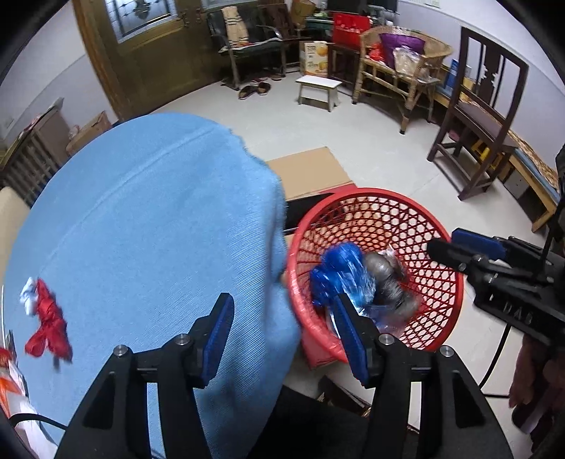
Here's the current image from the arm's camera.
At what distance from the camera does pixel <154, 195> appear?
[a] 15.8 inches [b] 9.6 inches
[b] 9.6 inches
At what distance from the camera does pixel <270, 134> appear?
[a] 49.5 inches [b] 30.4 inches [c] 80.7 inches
[a] 49.5 inches
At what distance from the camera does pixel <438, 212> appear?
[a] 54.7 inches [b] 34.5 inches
[b] 34.5 inches
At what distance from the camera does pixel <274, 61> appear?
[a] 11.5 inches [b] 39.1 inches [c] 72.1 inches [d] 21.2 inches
[c] 72.1 inches
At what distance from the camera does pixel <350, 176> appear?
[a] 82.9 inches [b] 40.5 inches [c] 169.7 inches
[b] 40.5 inches
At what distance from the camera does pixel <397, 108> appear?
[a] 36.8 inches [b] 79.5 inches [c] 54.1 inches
[c] 54.1 inches
